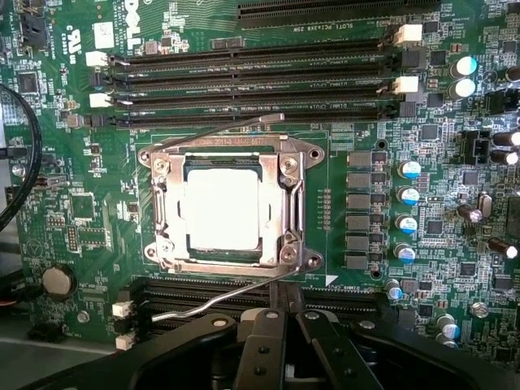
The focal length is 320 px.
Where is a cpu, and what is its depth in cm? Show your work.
Pixel: (221, 210)
Edge pixels: (220, 250), (221, 169)
Span in pixels = √((221 − 220)² + (250 − 169)²) = 81 px
Physical span ≈ 4.3 cm
Depth = focal length × physical span / span in pixels = 320 × 4.3 / 81 = 17.0 cm
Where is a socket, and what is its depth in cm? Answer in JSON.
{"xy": [166, 174], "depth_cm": 17.3}
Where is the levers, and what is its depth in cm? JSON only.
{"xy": [212, 301], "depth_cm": 17.9}
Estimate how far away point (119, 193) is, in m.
0.186
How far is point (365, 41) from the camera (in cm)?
14.5
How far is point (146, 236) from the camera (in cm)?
18.7
